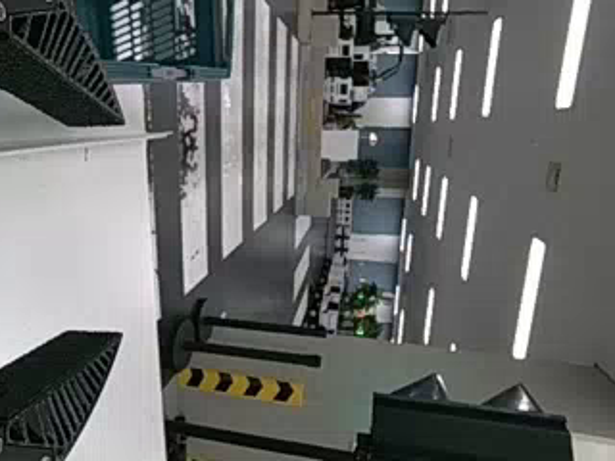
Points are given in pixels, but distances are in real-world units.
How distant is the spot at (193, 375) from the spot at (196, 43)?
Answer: 2.49 m
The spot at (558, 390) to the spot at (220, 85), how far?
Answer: 2.98 m
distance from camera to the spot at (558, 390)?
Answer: 2.67 m
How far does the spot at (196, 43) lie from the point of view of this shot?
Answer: 0.46 m
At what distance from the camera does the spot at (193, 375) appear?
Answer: 2.59 m
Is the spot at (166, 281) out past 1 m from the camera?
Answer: Yes
